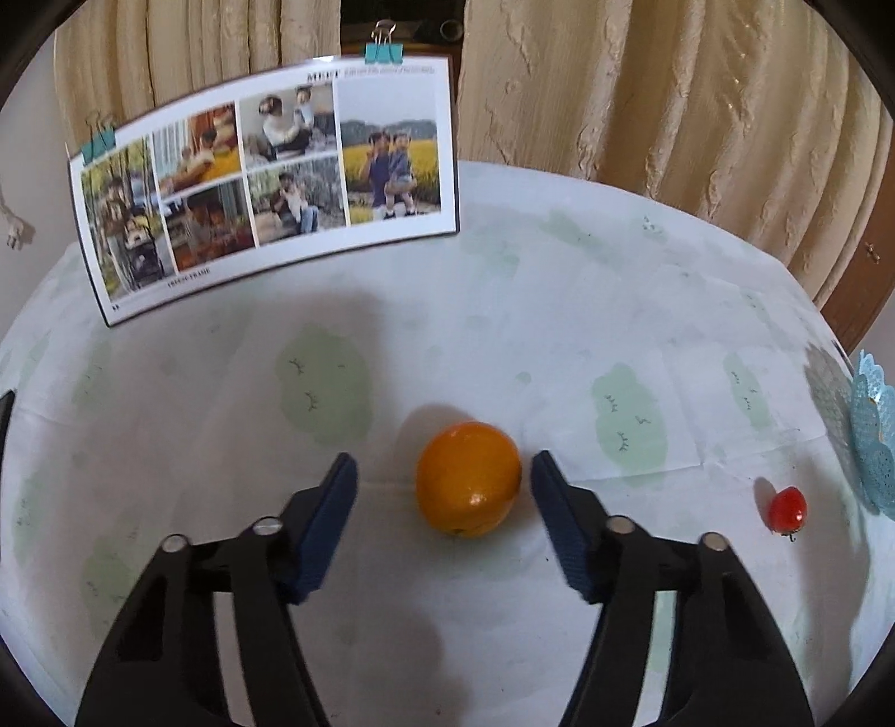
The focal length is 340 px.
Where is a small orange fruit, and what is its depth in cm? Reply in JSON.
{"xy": [470, 468], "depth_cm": 10.6}
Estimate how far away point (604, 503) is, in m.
0.129
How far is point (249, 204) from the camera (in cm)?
18.2
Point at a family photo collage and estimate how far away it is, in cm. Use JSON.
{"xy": [330, 160], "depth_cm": 18.7}
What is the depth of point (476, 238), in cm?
24.8
